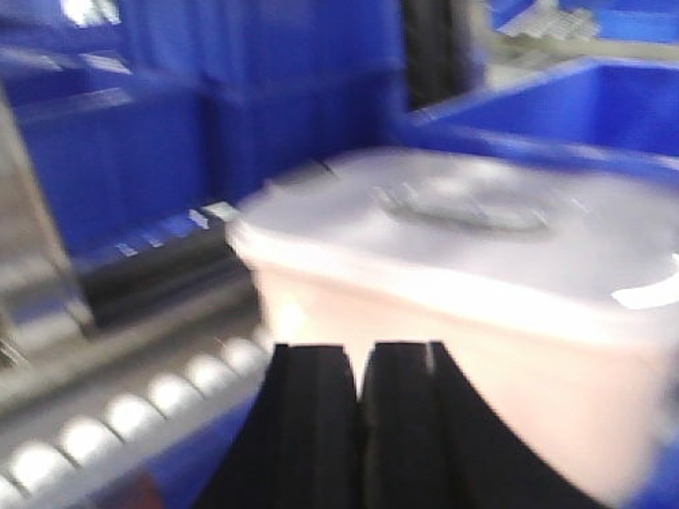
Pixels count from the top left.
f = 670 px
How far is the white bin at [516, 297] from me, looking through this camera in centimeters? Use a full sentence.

Along the camera's viewing axis, the white bin at [516, 297] is 34.8 centimetres out.

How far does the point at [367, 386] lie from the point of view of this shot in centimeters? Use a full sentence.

From the lens, the point at [367, 386] is about 10.5 centimetres away.

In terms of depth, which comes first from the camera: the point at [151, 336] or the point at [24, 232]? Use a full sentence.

Comparing the point at [151, 336] and the point at [24, 232], the smaller distance from the camera belongs to the point at [24, 232].

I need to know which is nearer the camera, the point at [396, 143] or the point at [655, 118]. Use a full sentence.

Of the point at [396, 143] and the point at [655, 118], the shallower in depth is the point at [396, 143].

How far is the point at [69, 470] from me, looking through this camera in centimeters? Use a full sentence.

From where the picture was taken, the point at [69, 470] is about 48.8 centimetres away.

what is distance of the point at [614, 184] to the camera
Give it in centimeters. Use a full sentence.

The distance from the camera to the point at [614, 184] is 51.8 centimetres.

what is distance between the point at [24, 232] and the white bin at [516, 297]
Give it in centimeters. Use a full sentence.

The segment joining the point at [24, 232] and the white bin at [516, 297] has a length of 37.8 centimetres.

